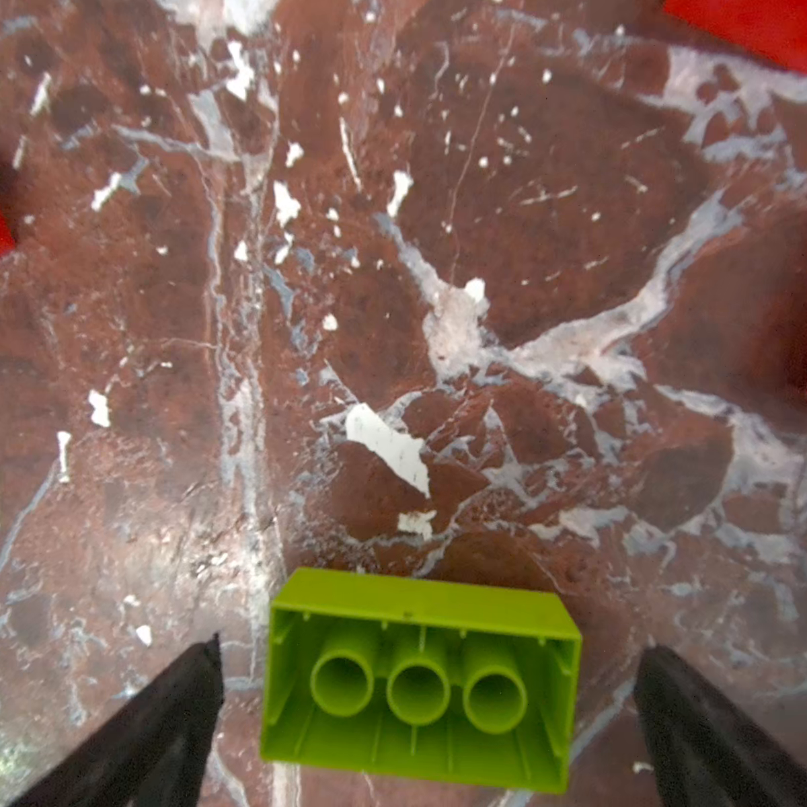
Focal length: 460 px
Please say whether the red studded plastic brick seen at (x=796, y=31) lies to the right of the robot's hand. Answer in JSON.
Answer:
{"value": true}
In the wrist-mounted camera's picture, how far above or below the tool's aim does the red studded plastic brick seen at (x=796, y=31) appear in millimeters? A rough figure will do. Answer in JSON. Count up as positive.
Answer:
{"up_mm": 111}
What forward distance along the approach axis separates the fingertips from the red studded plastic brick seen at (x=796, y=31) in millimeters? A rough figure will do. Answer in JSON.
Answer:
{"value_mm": 61}
